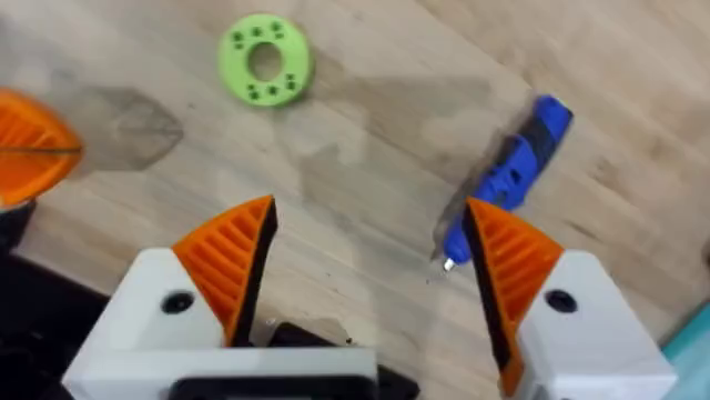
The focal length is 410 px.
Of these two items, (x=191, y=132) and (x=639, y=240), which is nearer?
(x=191, y=132)

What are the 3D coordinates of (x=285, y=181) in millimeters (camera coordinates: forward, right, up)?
(449, -82, 14)

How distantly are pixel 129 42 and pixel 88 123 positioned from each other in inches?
3.74

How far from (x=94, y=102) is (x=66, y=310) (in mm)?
229

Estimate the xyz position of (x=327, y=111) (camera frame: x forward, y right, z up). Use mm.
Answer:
(433, -34, 88)

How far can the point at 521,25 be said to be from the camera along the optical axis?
0.43m

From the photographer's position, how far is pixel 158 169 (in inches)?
17.15

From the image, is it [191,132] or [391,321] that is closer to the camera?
[191,132]

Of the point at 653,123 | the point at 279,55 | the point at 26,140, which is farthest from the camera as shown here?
the point at 653,123

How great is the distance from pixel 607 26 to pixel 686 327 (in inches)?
15.83

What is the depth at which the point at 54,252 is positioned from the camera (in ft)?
1.48

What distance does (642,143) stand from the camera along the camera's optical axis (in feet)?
1.54

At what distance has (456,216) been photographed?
47.3cm

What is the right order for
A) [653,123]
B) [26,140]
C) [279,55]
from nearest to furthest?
1. [26,140]
2. [279,55]
3. [653,123]

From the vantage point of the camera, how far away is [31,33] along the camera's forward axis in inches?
15.57

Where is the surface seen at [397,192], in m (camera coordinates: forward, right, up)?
(0.462, 0.043, 0.002)

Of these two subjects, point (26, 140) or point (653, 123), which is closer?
point (26, 140)

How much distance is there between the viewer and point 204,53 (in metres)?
0.41

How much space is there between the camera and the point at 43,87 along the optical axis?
16.05 inches

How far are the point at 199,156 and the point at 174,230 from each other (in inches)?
3.57

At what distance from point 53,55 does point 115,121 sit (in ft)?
0.27

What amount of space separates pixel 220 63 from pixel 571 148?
392 mm

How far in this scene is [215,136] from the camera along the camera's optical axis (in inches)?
16.98
